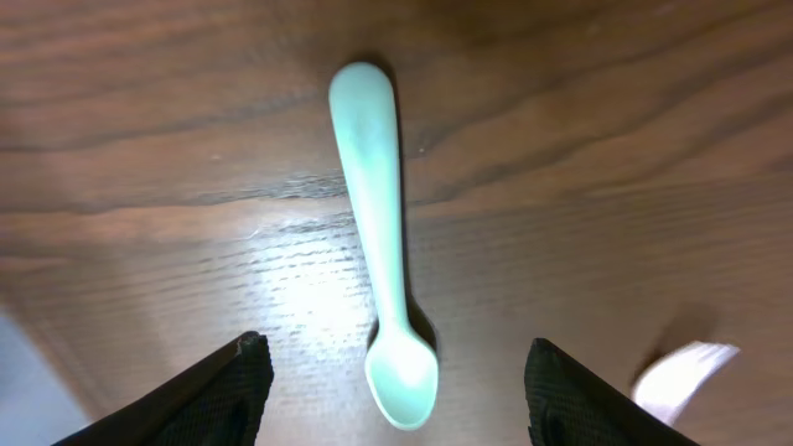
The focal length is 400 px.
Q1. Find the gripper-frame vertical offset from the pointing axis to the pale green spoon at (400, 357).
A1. Down by 6cm

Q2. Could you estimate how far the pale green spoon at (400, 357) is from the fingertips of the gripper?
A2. Approximately 9cm

